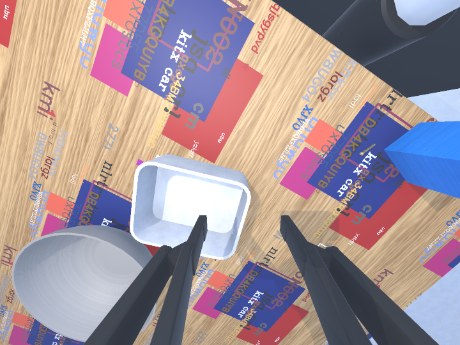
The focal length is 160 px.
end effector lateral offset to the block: 209 mm right
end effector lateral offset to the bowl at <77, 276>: 279 mm left
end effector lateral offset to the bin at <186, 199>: 83 mm left
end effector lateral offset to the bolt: 183 mm right
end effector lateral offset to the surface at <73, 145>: 249 mm left
